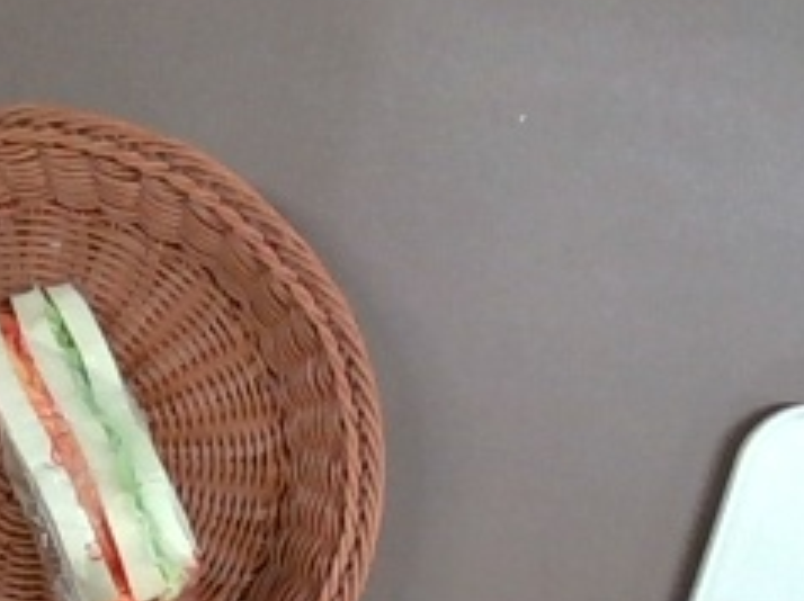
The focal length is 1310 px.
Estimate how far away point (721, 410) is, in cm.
60.0
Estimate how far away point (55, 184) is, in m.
0.547
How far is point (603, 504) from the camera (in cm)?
60.6
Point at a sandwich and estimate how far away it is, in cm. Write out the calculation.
Position in the image: (96, 491)
Edge pixels: (20, 488), (150, 440)
Size in pixels = sqrt((150 - 20)^2 + (488 - 440)^2) = 139 px
Actual size ≈ 5.3 cm
Distance from the camera = focal length * actual size / size in pixels = 1310 * 5.3 / 139 = 49.9 cm
